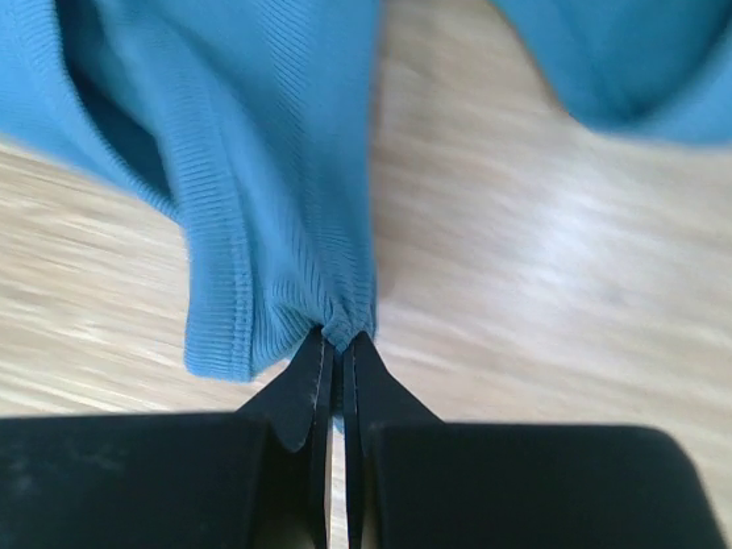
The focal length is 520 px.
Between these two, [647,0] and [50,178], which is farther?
[50,178]

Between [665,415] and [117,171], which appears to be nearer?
[117,171]

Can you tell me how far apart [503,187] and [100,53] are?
0.462 feet

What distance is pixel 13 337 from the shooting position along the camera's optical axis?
0.228 m

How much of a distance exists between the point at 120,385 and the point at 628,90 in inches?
9.17

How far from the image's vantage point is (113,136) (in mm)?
165

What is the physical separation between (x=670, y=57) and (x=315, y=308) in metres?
0.135

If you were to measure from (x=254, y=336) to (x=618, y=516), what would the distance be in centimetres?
14.6

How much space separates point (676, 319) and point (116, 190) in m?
0.219

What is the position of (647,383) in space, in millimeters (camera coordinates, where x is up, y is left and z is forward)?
(-42, -109, 202)

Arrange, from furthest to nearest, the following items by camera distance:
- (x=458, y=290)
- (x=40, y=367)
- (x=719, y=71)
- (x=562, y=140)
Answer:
(x=40, y=367) → (x=458, y=290) → (x=562, y=140) → (x=719, y=71)

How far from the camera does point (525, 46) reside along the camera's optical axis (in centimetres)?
16.9

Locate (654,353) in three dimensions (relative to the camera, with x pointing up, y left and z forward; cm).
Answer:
(-3.0, -11.0, 19.7)

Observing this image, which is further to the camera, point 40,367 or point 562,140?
point 40,367

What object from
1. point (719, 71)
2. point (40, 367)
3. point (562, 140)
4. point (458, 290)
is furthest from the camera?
point (40, 367)

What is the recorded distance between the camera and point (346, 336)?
133 millimetres

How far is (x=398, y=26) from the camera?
17.1 centimetres

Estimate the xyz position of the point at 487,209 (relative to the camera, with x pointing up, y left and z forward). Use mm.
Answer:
(23, -44, 187)

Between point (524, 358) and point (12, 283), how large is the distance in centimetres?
21.9

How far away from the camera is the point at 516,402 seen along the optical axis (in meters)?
0.211

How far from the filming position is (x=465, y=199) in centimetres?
18.7

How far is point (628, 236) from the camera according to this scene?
0.607 ft

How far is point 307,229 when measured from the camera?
0.149 metres
